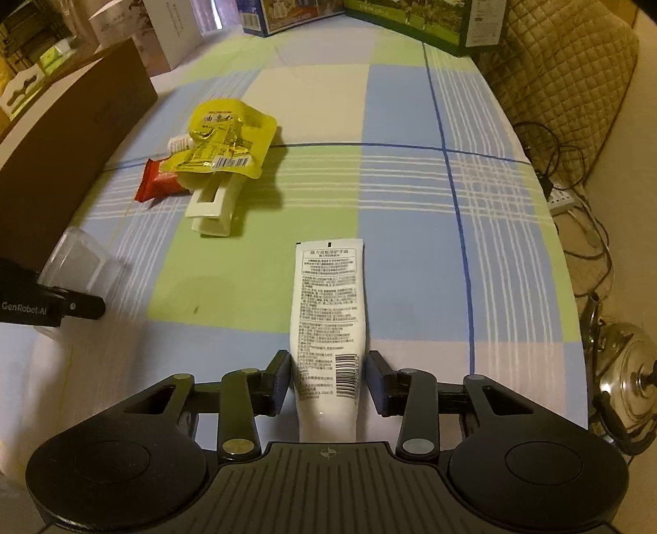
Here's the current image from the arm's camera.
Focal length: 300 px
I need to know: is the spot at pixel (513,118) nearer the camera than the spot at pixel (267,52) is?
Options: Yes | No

No

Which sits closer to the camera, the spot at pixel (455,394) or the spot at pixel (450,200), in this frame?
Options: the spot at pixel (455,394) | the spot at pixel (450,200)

the spot at pixel (455,394)

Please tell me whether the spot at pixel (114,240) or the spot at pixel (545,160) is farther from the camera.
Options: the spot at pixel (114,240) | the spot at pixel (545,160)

the spot at pixel (545,160)

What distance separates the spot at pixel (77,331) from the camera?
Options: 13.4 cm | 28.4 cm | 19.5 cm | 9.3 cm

19.5 cm

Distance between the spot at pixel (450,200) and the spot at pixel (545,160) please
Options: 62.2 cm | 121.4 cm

62.2 cm

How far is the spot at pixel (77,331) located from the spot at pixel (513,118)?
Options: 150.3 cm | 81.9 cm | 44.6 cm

81.9 cm

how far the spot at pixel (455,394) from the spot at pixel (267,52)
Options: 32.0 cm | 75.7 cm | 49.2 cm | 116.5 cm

49.2 cm

